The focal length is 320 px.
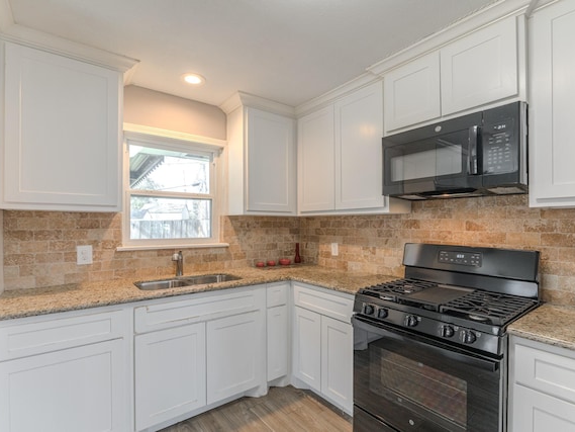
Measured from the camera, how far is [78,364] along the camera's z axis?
5.40 feet

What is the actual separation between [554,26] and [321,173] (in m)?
1.60

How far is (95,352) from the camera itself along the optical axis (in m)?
1.69

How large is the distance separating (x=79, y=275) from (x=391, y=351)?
205cm

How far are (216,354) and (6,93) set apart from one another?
6.38ft

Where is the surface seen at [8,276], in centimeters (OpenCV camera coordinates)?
(-170, 37, 188)

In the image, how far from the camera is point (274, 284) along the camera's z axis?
243 centimetres

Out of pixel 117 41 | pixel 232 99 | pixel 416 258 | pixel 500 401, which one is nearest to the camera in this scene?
pixel 500 401

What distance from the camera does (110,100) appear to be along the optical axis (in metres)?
1.97

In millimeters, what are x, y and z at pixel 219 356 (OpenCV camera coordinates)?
(-463, 957, 2150)

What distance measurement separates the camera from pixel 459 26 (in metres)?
1.71

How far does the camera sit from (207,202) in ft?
9.32

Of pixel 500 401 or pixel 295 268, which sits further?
pixel 295 268

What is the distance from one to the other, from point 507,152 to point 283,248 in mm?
2097

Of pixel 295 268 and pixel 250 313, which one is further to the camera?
pixel 295 268

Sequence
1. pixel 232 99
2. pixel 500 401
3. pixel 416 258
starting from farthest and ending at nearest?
pixel 232 99 > pixel 416 258 > pixel 500 401

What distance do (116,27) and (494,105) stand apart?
2013mm

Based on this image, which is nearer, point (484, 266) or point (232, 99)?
point (484, 266)

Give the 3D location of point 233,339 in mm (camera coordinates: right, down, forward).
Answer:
(-377, 865, 2217)

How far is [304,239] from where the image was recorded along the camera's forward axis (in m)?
3.30

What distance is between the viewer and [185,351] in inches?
79.0

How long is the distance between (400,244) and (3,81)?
8.72ft

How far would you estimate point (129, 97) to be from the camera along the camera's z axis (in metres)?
2.36
